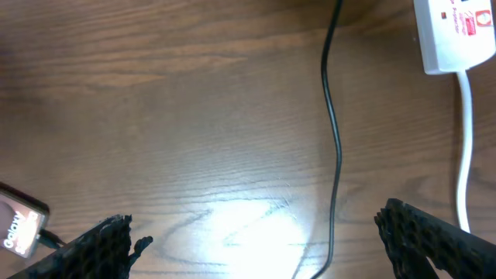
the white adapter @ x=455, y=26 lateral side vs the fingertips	Right.
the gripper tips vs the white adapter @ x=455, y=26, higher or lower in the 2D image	Lower.
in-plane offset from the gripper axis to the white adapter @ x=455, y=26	21.8 centimetres to the right, 6.9 centimetres up.
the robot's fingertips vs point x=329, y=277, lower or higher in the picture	Higher.
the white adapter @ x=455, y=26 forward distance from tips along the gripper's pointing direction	21.6 centimetres.
